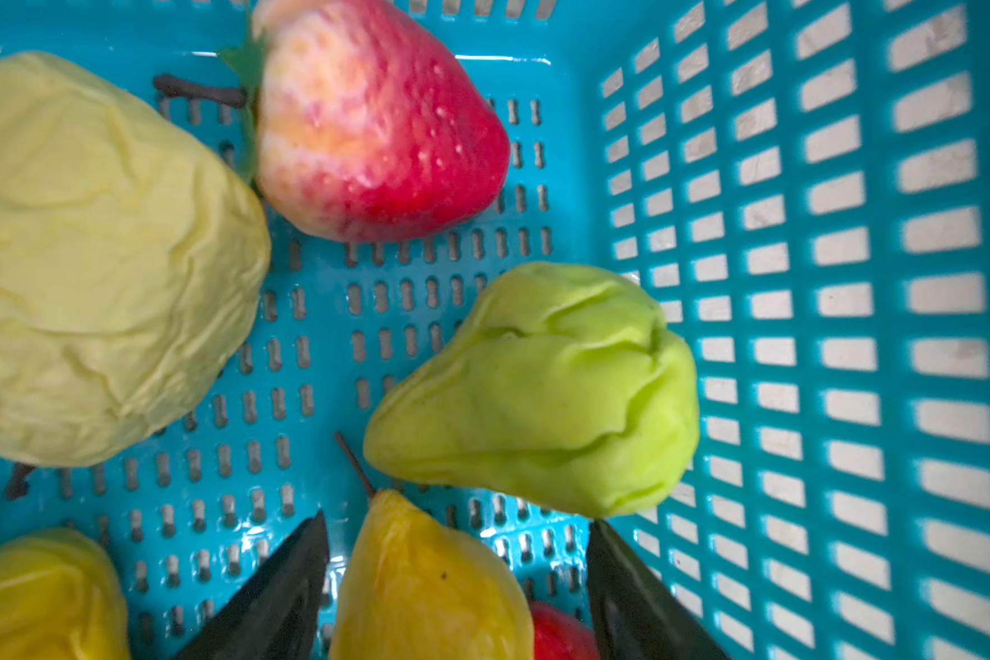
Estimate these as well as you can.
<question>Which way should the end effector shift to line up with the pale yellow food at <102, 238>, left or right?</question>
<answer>Left.</answer>
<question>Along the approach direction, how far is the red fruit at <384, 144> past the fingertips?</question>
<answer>1.2 inches.</answer>
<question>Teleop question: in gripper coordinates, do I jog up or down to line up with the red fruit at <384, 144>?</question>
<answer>Up.</answer>
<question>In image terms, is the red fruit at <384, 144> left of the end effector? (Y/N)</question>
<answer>Y.</answer>
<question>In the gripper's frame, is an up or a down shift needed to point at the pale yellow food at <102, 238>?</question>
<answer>Up.</answer>
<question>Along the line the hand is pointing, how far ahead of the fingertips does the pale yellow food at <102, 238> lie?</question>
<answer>0.2 inches.</answer>
